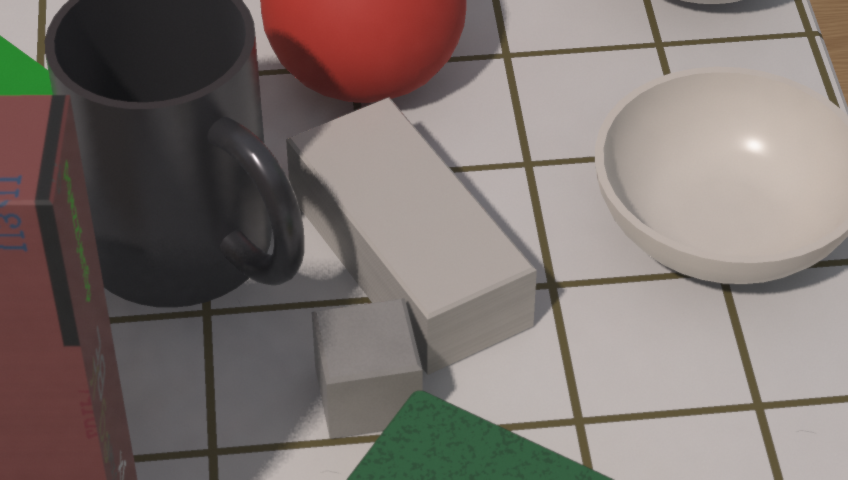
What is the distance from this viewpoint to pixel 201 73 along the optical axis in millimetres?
695

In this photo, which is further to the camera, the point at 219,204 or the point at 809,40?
the point at 809,40

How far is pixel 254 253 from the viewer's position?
670 mm

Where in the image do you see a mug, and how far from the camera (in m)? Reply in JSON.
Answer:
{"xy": [176, 150], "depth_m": 0.637}

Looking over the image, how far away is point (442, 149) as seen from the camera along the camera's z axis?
74.2 cm

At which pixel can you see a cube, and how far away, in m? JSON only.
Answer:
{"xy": [365, 365], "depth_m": 0.634}

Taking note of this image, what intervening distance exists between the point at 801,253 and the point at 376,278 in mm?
140

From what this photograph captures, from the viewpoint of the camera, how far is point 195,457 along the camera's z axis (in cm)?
64.7

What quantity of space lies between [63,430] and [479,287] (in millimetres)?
169

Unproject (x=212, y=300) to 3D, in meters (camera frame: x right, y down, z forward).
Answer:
(-0.072, 0.021, 0.693)

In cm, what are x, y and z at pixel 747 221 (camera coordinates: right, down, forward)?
(11.4, -0.6, 71.2)

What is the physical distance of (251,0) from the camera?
799 mm

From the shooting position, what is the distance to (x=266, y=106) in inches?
29.84

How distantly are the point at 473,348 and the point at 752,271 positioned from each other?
3.74 inches

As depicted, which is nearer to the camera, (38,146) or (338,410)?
(38,146)

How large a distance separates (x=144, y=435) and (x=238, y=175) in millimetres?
89

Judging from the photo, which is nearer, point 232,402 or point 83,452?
point 83,452

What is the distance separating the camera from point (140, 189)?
0.65 metres

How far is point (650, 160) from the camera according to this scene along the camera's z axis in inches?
28.52
